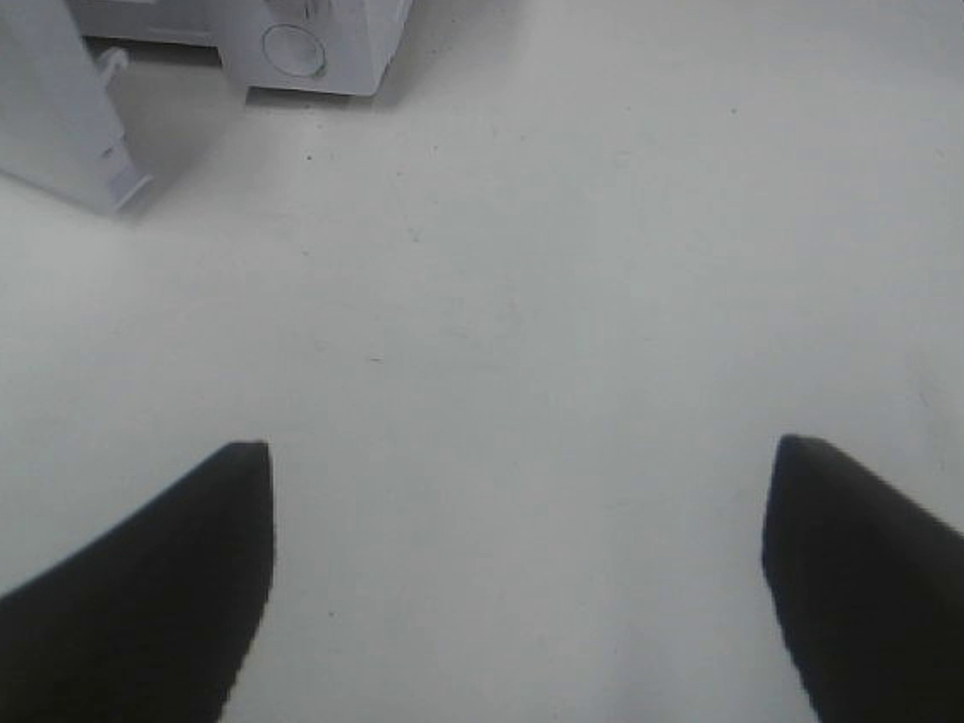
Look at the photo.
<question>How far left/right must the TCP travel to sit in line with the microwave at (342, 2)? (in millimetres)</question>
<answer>left: 90 millimeters</answer>
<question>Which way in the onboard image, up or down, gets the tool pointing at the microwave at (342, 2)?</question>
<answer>up</answer>
